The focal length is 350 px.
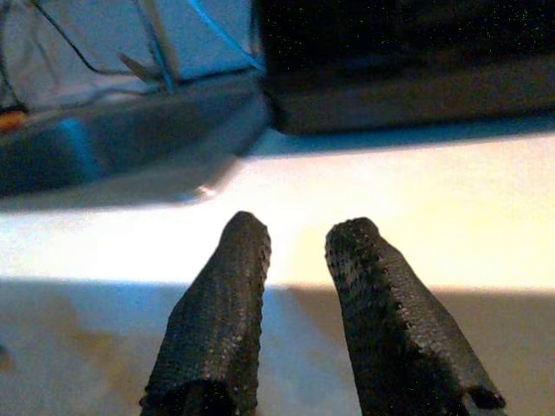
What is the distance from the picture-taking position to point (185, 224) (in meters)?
0.181

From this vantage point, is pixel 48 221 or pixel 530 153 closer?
pixel 530 153

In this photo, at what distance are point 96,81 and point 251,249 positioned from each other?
0.727m

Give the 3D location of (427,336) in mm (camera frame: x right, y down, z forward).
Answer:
(27, 23, 61)

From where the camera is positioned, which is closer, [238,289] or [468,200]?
[238,289]

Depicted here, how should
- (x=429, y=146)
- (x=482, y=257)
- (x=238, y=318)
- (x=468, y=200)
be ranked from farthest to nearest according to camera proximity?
1. (x=429, y=146)
2. (x=468, y=200)
3. (x=482, y=257)
4. (x=238, y=318)

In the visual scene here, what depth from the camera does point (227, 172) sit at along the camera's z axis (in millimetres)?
221

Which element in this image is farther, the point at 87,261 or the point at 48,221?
the point at 48,221

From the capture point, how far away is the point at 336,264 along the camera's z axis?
92 millimetres

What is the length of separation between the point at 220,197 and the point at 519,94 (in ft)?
0.546

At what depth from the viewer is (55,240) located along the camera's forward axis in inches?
7.72

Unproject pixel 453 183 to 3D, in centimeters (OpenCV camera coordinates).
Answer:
(8.4, -1.0, 16.3)

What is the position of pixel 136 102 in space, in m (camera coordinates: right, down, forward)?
(-0.237, -0.171, 0.586)

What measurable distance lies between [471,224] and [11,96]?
0.900m

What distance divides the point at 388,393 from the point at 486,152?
0.156m

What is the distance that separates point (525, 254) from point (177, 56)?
1.951ft

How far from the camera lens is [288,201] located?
0.182 metres

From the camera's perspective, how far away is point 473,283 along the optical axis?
109mm

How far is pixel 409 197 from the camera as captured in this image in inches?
6.33

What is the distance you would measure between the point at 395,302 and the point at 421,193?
0.107m

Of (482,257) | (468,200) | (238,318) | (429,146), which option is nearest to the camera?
(238,318)

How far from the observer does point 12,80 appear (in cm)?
72.0

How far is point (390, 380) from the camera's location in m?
0.064
